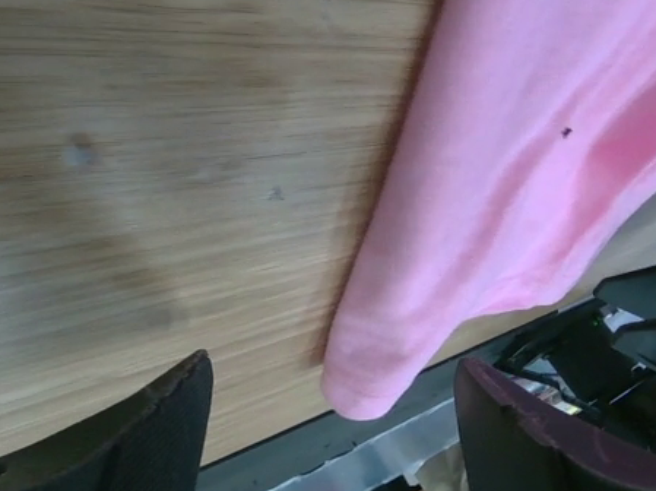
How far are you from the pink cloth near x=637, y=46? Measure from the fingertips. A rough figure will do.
The gap is 11 centimetres.
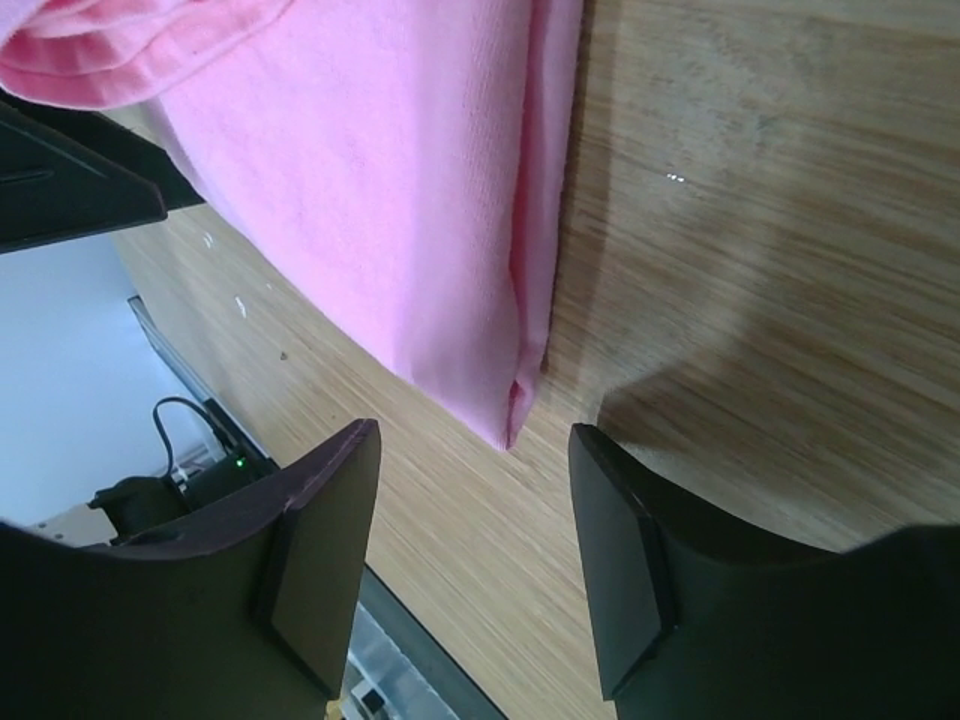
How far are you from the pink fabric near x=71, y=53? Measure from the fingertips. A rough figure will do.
The gap is 14 centimetres.
